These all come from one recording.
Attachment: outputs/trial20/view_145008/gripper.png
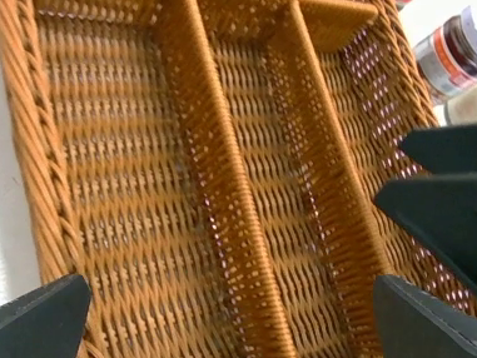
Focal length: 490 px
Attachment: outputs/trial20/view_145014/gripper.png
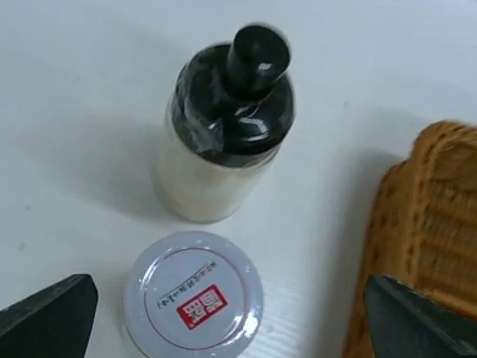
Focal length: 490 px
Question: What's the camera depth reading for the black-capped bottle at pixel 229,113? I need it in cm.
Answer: 22.5 cm

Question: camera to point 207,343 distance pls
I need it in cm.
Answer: 20.7 cm

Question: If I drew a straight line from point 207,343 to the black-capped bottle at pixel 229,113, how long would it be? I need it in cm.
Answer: 10.3 cm

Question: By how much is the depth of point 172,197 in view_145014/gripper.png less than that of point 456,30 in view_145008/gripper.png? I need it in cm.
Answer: 11.3 cm

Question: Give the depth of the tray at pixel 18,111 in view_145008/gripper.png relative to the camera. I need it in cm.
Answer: 22.0 cm

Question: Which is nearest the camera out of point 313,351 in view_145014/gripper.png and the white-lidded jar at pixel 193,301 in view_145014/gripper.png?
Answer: the white-lidded jar at pixel 193,301 in view_145014/gripper.png

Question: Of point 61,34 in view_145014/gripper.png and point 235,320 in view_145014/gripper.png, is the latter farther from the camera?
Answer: no

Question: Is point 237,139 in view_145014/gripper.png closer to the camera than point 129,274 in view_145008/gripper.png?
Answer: yes

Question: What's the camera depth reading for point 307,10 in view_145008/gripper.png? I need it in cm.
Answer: 36.5 cm

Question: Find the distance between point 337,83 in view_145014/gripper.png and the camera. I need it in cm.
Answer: 39.5 cm

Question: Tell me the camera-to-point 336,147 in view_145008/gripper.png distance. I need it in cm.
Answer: 31.8 cm

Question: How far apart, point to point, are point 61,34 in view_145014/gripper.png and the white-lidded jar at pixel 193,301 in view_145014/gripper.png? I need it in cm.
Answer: 23.3 cm

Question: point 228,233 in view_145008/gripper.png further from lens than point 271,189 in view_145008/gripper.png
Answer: no

